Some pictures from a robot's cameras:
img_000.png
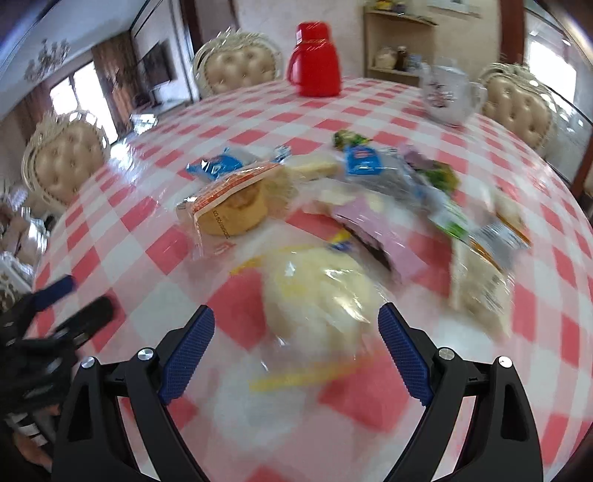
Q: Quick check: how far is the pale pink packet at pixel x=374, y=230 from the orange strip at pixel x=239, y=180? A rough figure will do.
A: 115 mm.
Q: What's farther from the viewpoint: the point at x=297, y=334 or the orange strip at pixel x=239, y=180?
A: The orange strip at pixel x=239, y=180.
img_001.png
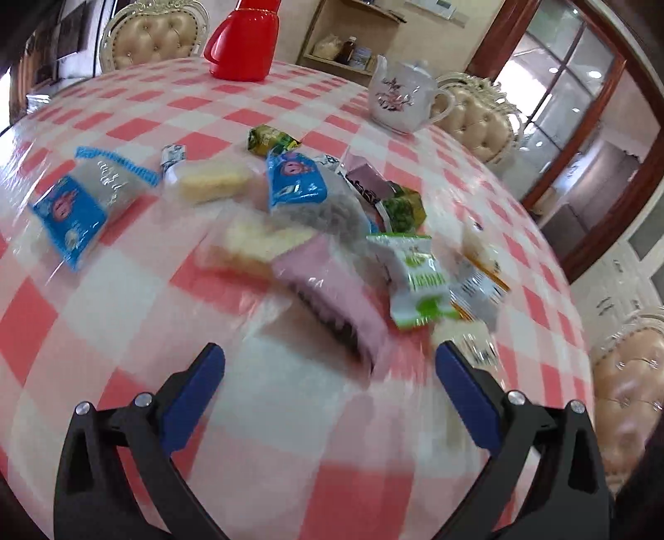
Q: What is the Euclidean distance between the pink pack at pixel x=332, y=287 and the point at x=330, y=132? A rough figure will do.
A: 291 mm.
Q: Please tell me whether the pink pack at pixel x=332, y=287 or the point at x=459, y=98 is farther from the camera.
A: The point at x=459, y=98.
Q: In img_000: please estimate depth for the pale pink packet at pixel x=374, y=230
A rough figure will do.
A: 168 mm.
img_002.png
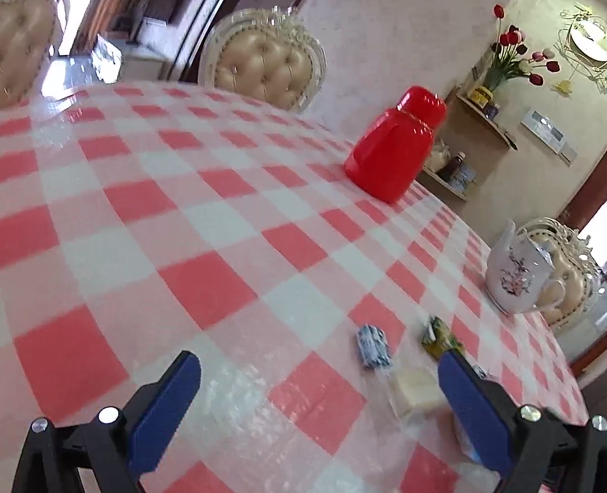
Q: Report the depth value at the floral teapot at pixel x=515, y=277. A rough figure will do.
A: 425 mm.
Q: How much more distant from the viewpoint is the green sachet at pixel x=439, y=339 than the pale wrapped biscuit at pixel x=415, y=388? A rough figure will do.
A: 65 mm.
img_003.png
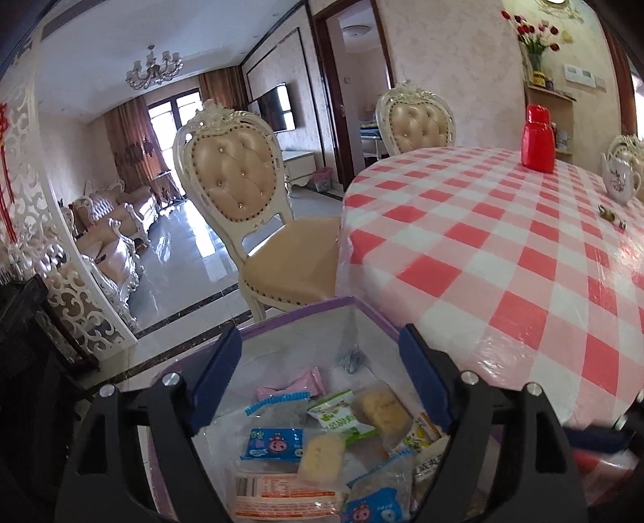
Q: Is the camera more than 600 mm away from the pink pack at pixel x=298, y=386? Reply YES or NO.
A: NO.
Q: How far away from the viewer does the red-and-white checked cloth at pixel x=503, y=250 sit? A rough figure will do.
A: 258 mm.
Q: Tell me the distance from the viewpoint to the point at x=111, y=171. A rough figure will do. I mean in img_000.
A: 392 mm.
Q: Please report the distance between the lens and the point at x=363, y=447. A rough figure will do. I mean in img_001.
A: 108 mm.
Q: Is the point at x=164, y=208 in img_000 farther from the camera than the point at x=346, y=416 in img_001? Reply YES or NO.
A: YES.
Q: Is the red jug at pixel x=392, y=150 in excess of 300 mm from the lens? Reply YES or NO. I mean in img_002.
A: YES.
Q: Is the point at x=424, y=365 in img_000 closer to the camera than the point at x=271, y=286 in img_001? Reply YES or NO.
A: YES.
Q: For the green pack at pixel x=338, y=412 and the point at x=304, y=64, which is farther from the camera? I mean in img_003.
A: The point at x=304, y=64.
